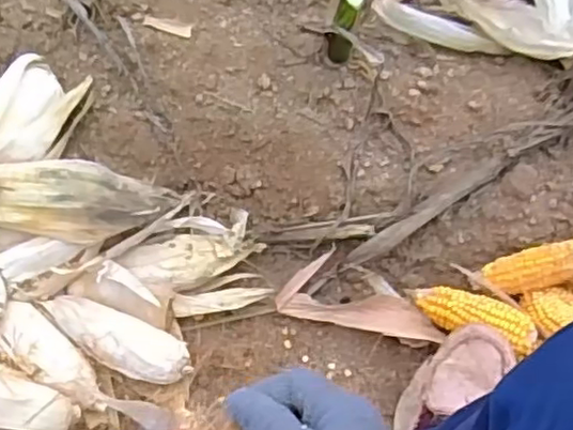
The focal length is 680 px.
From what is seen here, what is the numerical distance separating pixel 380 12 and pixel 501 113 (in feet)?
0.747

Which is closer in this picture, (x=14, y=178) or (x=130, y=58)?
(x=14, y=178)

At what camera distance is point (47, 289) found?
729 millimetres

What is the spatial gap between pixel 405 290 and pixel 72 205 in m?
0.390

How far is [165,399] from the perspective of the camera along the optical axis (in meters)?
0.723

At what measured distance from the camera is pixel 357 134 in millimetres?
817

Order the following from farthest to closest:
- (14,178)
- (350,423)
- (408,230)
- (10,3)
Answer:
(10,3) > (408,230) > (14,178) > (350,423)

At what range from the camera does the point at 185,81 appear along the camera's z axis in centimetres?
83.8

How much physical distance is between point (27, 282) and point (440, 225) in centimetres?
46.9

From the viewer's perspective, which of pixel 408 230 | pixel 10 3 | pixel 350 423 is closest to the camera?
pixel 350 423

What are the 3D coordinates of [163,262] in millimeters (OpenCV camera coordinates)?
(-139, 54, 756)

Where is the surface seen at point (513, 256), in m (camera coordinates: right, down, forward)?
(0.247, 0.046, 0.757)

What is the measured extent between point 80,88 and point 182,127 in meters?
0.134

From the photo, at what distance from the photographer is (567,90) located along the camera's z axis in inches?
33.32

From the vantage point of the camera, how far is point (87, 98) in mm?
819

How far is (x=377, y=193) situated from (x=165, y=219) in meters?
0.250

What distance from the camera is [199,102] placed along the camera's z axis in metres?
0.826

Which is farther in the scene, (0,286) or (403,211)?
(403,211)

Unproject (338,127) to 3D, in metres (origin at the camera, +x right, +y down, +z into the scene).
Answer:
(0.061, -0.103, 0.819)

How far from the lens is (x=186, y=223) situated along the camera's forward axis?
78.8 cm

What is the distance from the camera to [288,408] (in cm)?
36.6

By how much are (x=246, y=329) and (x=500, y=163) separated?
34.5cm

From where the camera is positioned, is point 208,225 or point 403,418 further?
point 208,225
